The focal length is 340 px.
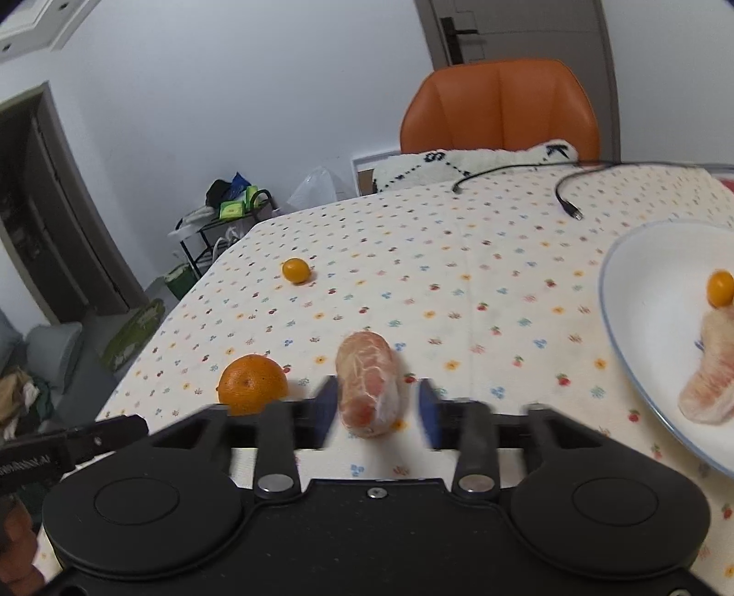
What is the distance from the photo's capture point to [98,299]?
2.31 m

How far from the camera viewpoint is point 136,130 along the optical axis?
159.3cm

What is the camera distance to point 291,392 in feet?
0.69

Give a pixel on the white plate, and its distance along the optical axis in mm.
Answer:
(642,293), 167 mm

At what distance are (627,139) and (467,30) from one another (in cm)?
89.2

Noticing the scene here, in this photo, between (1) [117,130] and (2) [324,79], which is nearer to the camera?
(2) [324,79]

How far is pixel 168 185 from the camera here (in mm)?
1834

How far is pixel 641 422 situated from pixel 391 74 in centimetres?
162.8

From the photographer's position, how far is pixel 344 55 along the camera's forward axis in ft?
4.21

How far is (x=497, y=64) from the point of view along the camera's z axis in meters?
0.66

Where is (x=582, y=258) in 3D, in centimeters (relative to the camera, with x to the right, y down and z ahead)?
(16.3, -3.5, 23.6)

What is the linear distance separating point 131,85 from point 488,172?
226.2cm

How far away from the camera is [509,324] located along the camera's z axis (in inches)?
8.14

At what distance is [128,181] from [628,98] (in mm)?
3003

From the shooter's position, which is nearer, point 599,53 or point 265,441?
point 265,441

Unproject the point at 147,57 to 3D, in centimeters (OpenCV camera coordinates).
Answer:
(-135.7, -145.3, 127.5)

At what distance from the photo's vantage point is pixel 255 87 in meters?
1.41

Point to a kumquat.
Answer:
(720, 287)

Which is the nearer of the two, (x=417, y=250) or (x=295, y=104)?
(x=417, y=250)
